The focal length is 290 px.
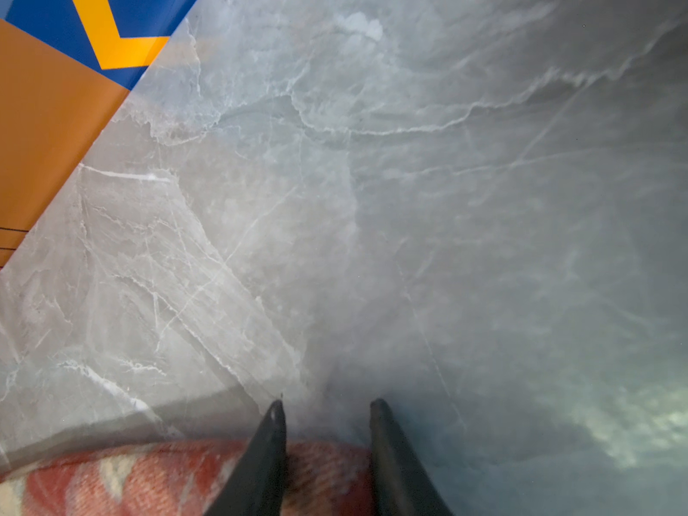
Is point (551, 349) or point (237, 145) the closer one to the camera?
point (551, 349)

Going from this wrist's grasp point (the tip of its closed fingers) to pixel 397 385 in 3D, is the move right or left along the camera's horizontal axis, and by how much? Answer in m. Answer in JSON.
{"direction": "right", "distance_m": 0.024}

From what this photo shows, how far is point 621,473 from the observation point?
75 millimetres

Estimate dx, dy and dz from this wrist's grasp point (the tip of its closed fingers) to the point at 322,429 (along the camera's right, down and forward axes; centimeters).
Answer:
(-0.2, 1.2, 1.3)

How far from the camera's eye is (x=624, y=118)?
0.078 m

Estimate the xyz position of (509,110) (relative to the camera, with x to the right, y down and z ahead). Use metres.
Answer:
(0.050, -0.042, 0.090)

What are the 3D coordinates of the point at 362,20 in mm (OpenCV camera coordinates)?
(7, -89, 113)

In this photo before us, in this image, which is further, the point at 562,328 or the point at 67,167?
the point at 67,167

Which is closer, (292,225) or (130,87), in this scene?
(292,225)

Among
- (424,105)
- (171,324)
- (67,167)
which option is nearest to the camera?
(424,105)

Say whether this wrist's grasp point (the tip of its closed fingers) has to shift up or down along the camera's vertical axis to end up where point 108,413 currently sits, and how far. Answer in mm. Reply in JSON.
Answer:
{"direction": "down", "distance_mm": 39}

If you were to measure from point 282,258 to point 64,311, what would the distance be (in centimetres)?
19.9

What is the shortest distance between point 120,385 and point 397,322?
17.0 centimetres

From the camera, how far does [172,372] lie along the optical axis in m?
0.146

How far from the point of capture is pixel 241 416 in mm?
125

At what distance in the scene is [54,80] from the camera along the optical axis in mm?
194

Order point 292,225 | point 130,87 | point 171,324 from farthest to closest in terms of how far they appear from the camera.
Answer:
point 130,87 → point 171,324 → point 292,225

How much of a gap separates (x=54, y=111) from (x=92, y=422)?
217 mm

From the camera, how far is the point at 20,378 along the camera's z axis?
22.5cm

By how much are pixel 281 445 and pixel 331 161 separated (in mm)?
94

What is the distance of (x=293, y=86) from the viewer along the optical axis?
12.6 centimetres

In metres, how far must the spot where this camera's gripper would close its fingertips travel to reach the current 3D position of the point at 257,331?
0.047

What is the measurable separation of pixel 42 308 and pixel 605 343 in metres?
0.335

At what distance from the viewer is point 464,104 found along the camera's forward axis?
0.312 feet

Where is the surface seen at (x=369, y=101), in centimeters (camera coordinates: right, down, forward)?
(0.9, -5.6, 11.0)

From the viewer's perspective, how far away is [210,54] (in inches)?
6.00

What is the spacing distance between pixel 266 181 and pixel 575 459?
0.437ft
